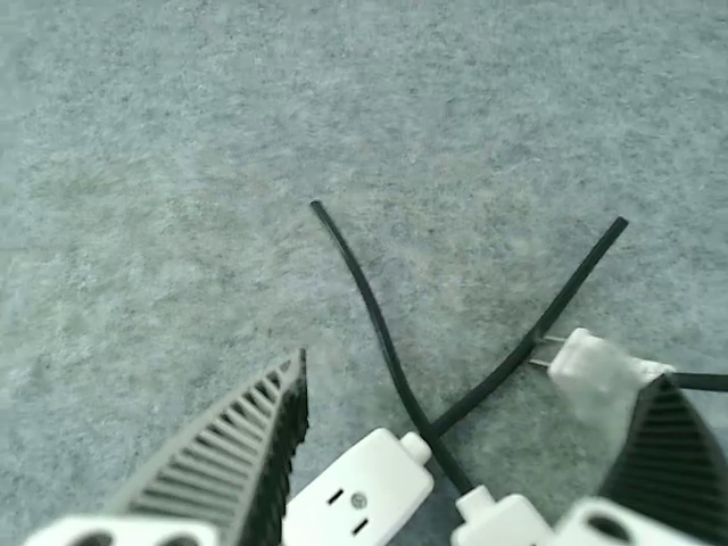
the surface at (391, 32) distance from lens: 31.1 centimetres
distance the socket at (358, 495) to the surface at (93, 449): 10.8 centimetres
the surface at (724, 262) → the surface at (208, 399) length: 23.2 centimetres
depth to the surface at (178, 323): 22.5 centimetres
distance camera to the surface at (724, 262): 23.0 centimetres
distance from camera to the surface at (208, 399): 20.8 centimetres
